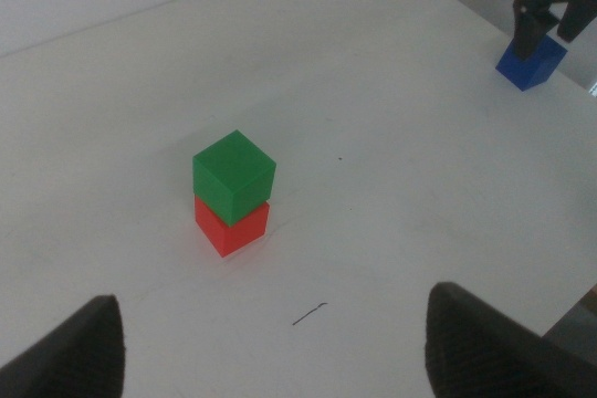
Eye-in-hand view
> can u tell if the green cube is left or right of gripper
left
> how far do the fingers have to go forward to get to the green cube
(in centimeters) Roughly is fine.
29 cm
